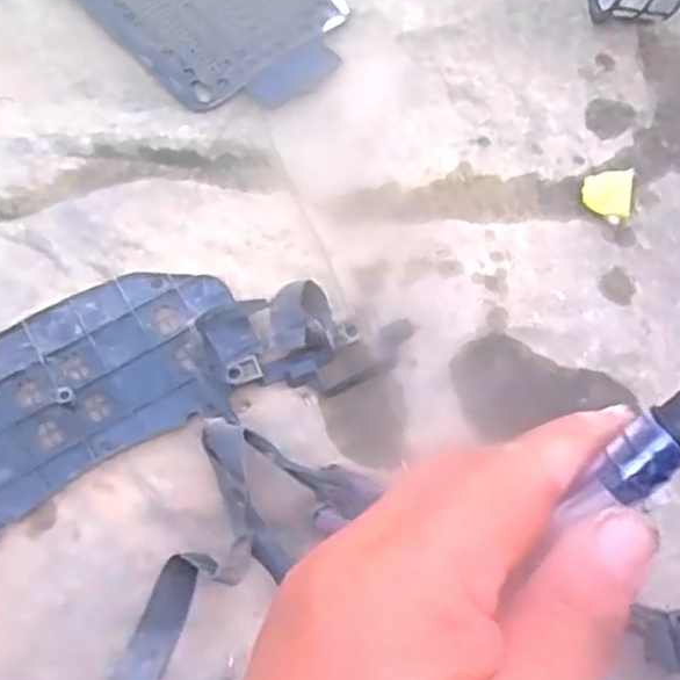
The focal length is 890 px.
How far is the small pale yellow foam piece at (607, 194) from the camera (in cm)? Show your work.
Edges: (580, 194), (632, 194)
True size ≈ 5.2 cm
Size in pixels = 632 - 580 = 52 px
Distance = focal length · true size / size in pixels = 890 · 5.2 / 52 = 89.0 cm
